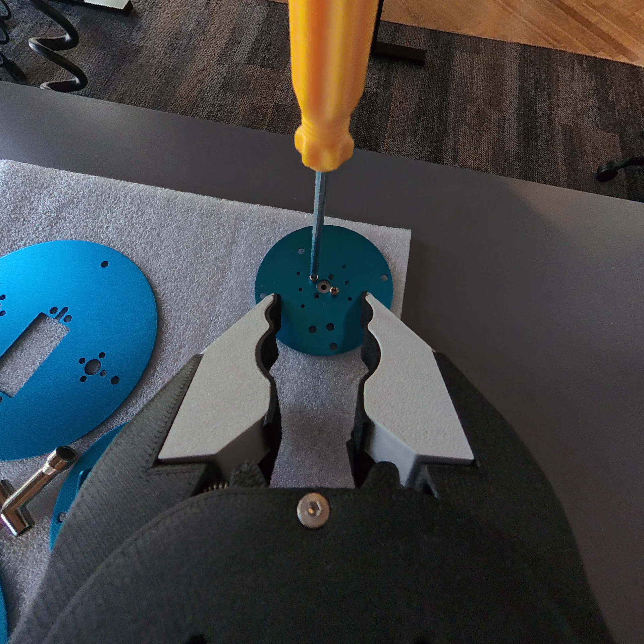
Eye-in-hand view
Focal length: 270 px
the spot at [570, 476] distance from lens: 13.8 cm
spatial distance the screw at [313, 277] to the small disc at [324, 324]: 2.7 cm
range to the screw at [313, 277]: 15.4 cm
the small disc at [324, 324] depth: 15.0 cm
